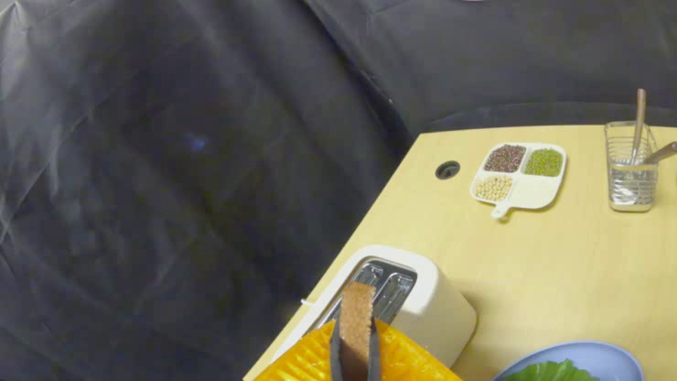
Which is further off, the surface at [491, 97] or the white toaster at pixel [429, 309]?
Answer:
The surface at [491, 97] is further.
How far away from the viewer does the surface at [376, 38] sit?
Answer:
Its depth is about 70.1 cm.
Is the wooden table at pixel [588, 272] out past 20 cm from the camera? Reply YES or NO.
Answer:
YES
Compute the depth of the surface at [504, 255] in camera coordinates.
Answer:
It's roughly 36.7 cm from the lens.
